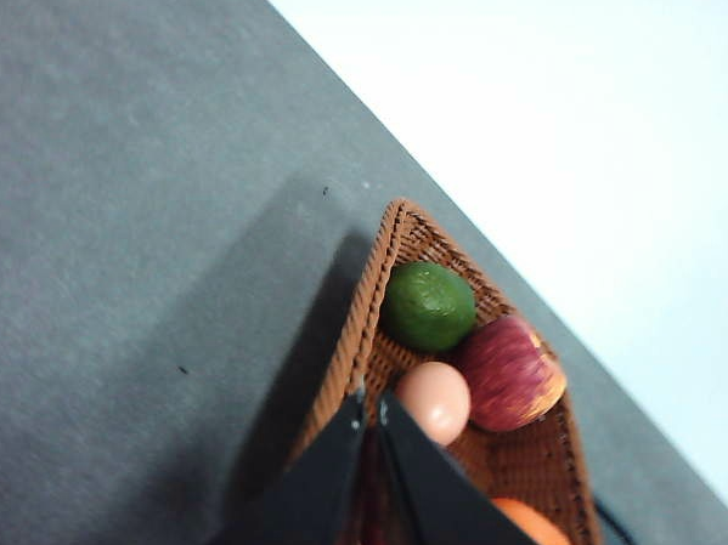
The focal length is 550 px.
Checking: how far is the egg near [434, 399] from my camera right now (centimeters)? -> 30.2
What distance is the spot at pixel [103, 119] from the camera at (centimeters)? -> 31.4
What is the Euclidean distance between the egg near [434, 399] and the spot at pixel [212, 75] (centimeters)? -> 31.1
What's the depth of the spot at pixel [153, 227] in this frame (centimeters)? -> 29.1
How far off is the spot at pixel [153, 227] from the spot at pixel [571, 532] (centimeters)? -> 28.5
